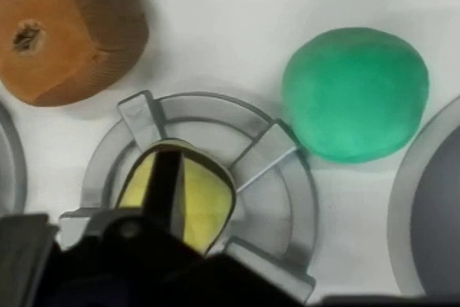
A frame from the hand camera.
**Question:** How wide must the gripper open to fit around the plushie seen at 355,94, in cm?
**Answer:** about 6.7 cm

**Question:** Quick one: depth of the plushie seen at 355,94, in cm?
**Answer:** about 25.7 cm

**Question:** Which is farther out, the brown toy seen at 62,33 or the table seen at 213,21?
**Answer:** the table

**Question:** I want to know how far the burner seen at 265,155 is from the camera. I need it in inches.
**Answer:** about 11.6 in

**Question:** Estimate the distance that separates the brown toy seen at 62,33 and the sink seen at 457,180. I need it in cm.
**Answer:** about 21.2 cm

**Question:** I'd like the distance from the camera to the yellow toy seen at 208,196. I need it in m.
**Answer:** about 0.264 m

